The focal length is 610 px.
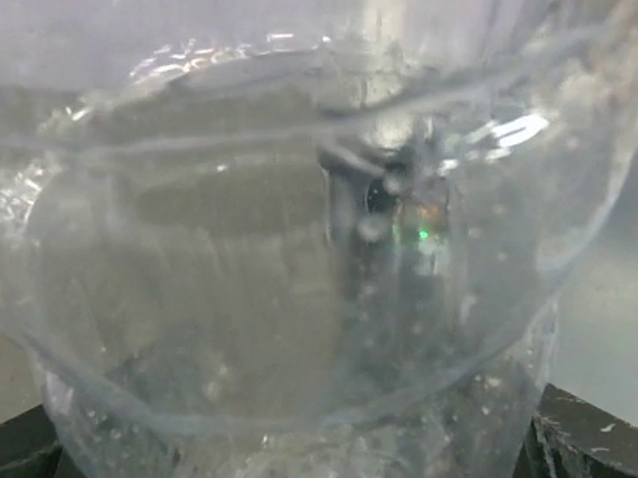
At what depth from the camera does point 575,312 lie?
22.59 inches

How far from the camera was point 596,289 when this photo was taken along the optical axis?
59.7cm

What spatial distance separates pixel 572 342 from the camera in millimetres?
549

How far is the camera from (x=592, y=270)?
0.614 m

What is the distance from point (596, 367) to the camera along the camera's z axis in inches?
20.90

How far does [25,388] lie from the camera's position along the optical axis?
483mm

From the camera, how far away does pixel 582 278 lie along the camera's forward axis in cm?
60.6

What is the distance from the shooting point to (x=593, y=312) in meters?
0.575
